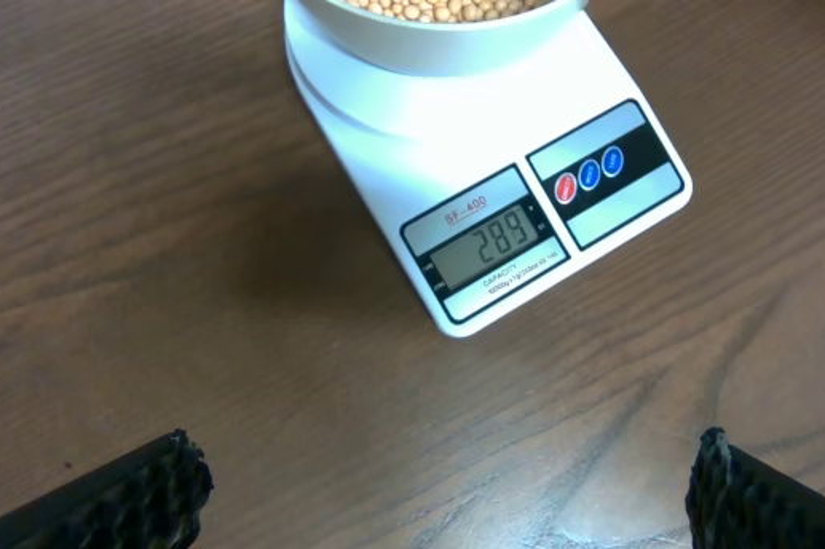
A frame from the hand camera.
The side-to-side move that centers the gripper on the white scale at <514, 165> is 31mm to the right.
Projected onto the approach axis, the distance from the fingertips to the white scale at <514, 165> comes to 187mm.
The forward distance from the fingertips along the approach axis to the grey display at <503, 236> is 169mm.
